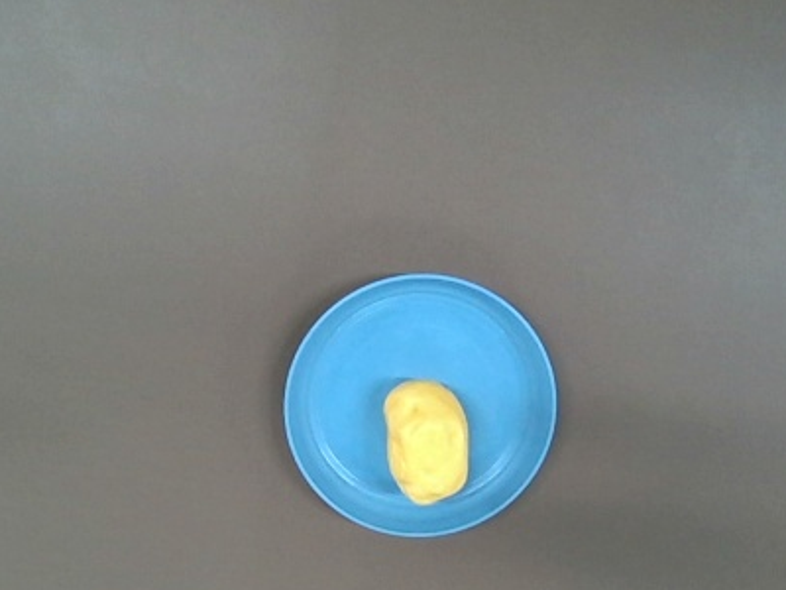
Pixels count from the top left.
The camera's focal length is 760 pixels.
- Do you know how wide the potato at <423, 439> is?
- 5.7cm.
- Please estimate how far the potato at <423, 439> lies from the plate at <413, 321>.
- 8.7cm.
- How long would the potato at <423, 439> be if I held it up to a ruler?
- 8.7cm.
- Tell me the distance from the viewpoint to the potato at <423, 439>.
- 53.1cm.
